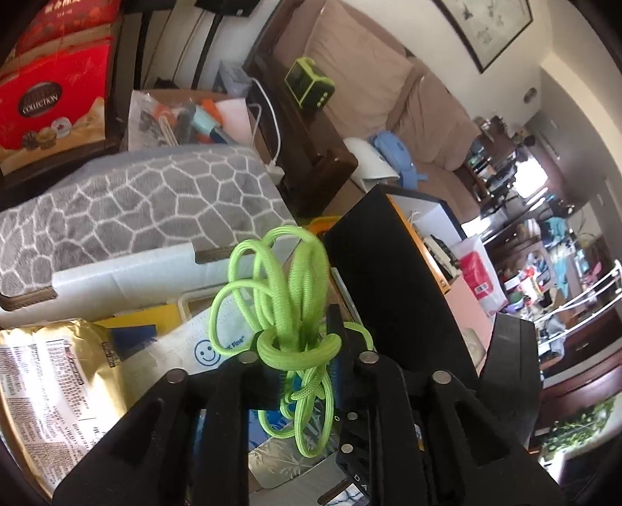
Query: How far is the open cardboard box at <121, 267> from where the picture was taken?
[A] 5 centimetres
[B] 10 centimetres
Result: B
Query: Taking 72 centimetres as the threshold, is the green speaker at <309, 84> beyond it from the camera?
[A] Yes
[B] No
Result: B
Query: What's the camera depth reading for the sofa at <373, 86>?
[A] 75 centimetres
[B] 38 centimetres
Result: A
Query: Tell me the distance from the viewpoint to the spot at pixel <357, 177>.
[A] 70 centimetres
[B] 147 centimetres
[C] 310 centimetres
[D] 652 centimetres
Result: A
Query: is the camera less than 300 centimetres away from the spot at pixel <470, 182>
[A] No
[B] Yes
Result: B
